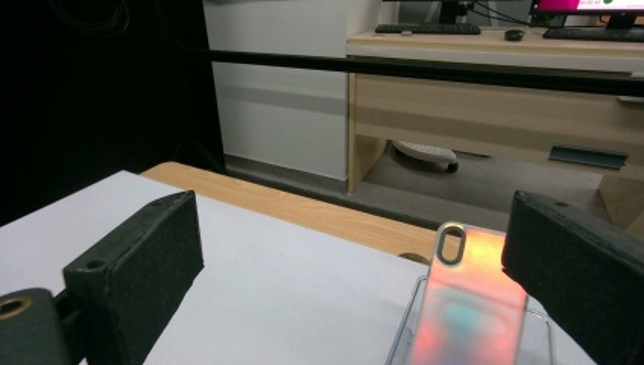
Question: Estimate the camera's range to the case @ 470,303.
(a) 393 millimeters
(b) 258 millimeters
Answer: b

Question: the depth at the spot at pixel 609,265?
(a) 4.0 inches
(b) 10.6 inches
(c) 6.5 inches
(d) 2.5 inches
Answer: d

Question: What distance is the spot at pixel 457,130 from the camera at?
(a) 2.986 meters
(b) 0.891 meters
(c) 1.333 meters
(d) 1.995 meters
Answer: c

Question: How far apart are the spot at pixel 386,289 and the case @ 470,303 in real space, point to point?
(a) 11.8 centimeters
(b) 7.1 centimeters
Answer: a

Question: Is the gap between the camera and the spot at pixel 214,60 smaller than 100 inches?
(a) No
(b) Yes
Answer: b

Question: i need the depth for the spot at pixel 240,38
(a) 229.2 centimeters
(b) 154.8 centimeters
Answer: b

